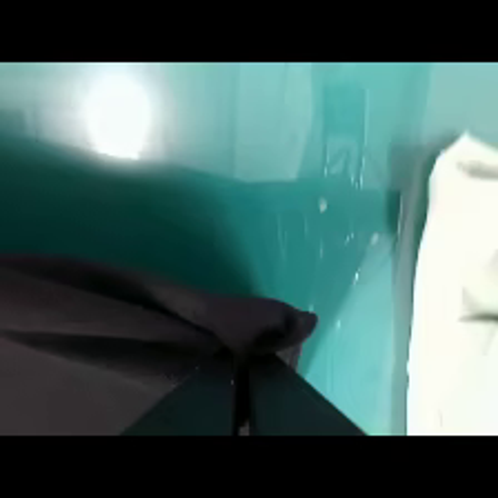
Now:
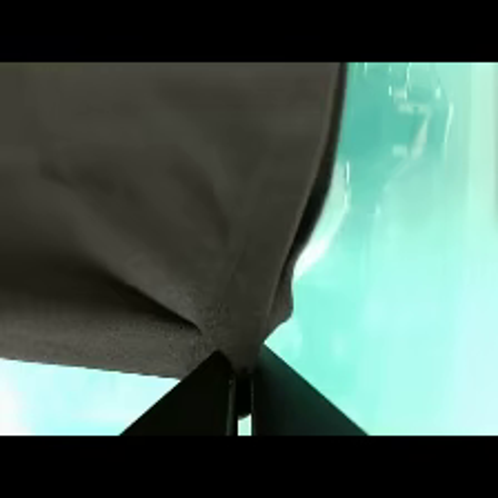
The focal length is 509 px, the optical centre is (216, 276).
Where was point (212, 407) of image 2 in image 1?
on the gripper
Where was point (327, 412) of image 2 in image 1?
on the gripper
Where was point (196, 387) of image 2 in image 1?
on the gripper
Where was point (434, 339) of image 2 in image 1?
out of view
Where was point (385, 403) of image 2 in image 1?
out of view
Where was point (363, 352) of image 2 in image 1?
out of view
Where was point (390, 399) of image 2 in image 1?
out of view
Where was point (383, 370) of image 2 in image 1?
out of view
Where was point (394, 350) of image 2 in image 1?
out of view
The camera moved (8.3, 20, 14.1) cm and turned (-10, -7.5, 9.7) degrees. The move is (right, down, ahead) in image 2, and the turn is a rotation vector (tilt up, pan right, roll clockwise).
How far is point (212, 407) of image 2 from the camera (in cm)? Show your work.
Same point in image 1: it moves with the camera, so can't triangulate
Depth ~ 11.5 cm
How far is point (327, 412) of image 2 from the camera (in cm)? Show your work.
Same point in image 1: it moves with the camera, so can't triangulate
Depth ~ 11.5 cm
